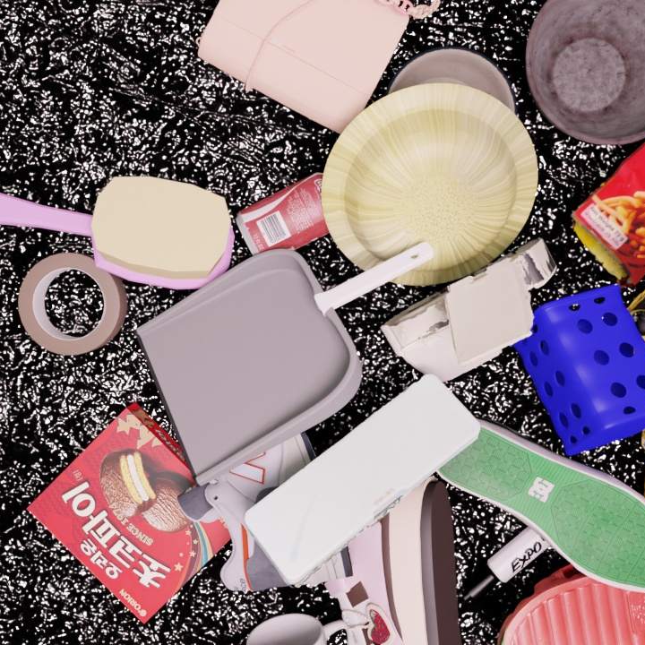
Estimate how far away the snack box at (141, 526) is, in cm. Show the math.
Edges: (78, 455), (197, 571)
Real size ≈ 15.6 cm
Apparent size = √((197 - 78)² + (571 - 455)²) = 166 px
Focal length ≈ 820 px
Distance = focal length × real size / apparent size = 820 × 15.6 / 166 = 77.1 cm
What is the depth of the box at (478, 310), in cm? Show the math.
Edges: (396, 354), (556, 265)
Real size ≈ 14.8 cm
Apparent size = √((556 - 396)² + (354 - 265)²) = 183 px
Distance = focal length × real size / apparent size = 820 × 14.8 / 183 = 66.3 cm
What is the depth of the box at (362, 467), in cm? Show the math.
Edges: (265, 554), (459, 400)
Real size ≈ 19.8 cm
Apparent size = √((459 - 265)² + (554 - 400)²) = 248 px
Distance = focal length × real size / apparent size = 820 × 19.8 / 248 = 65.5 cm
